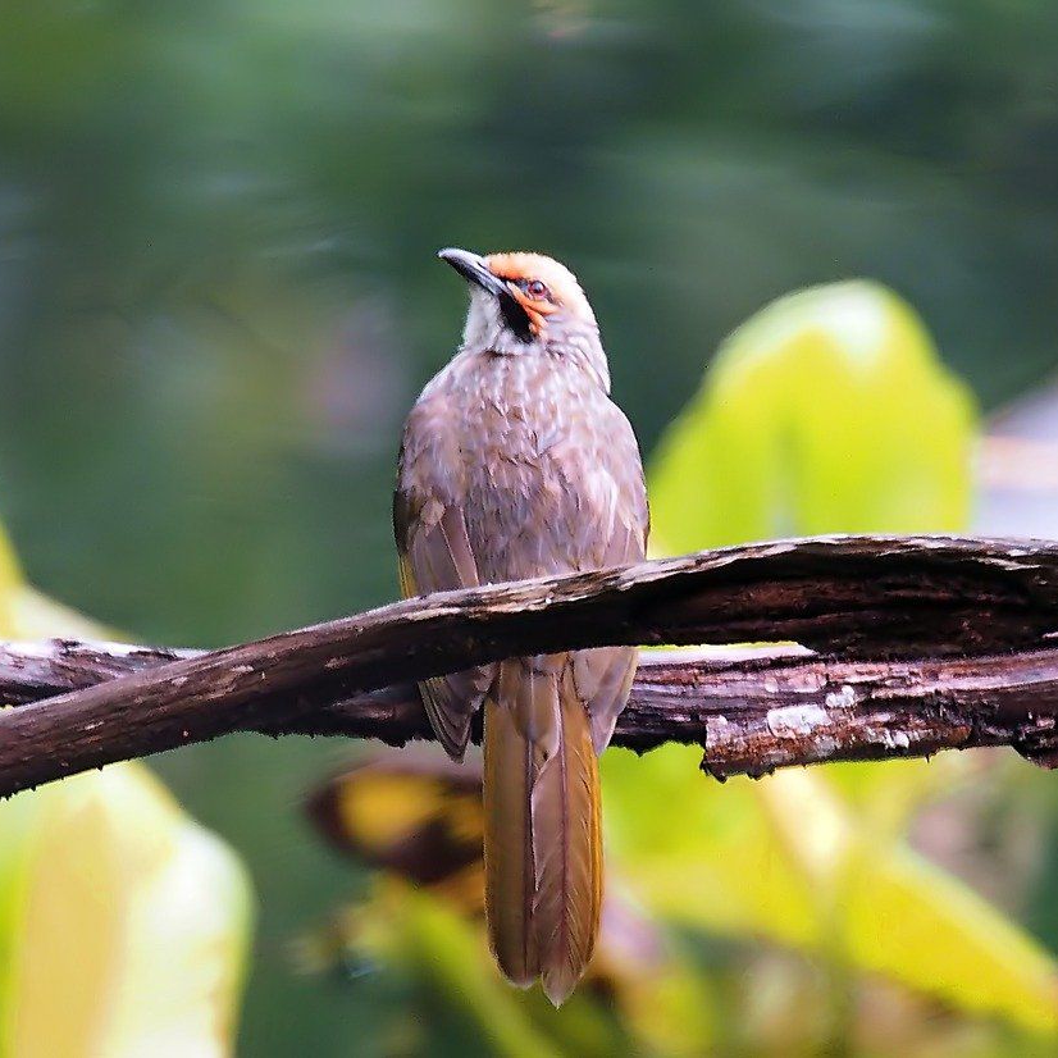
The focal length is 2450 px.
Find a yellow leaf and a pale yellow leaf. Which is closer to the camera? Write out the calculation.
Yellow leaf: at (817, 431), depth ≈ 104.2 cm
Pale yellow leaf: at (127, 929), depth ≈ 89.1 cm
Compare the depths: 89.1 < 104.2
Answer: pale yellow leaf
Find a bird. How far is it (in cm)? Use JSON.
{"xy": [524, 518], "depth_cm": 80.0}
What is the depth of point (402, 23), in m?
1.14
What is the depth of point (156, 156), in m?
1.13
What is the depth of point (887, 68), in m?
1.17
